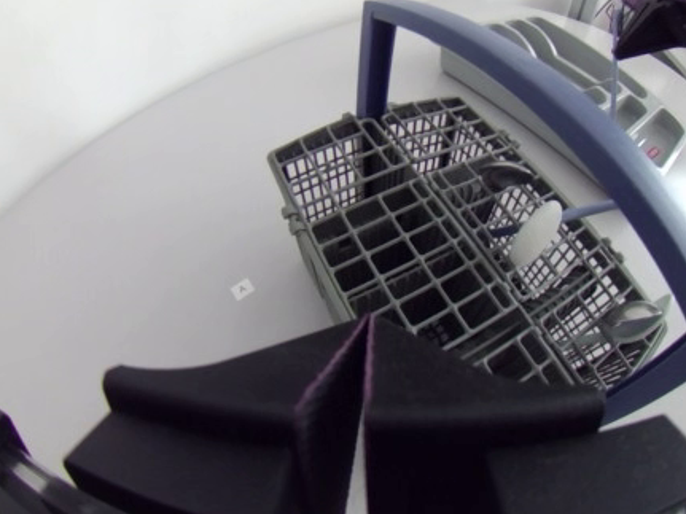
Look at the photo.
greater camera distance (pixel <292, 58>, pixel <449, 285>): pixel <292, 58>
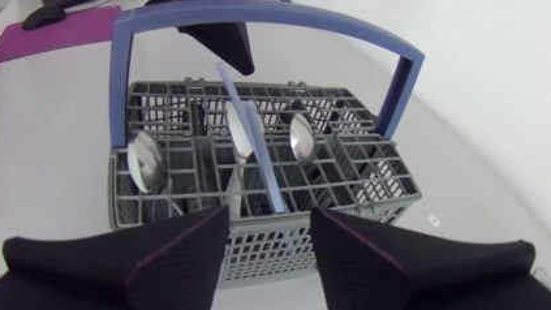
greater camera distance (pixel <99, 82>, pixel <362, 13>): pixel <362, 13>
